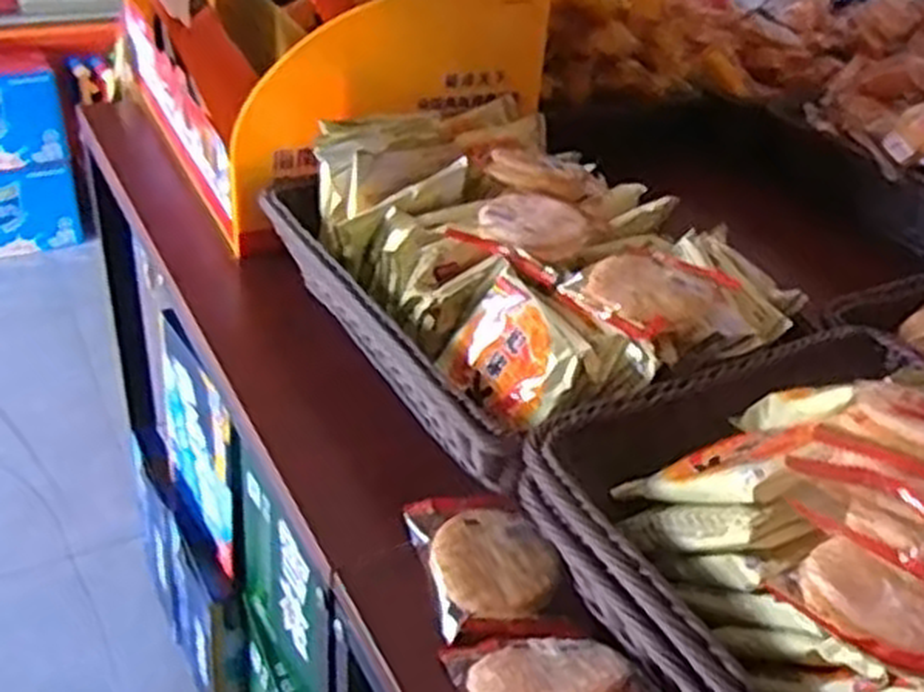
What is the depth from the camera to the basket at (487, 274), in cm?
71.1
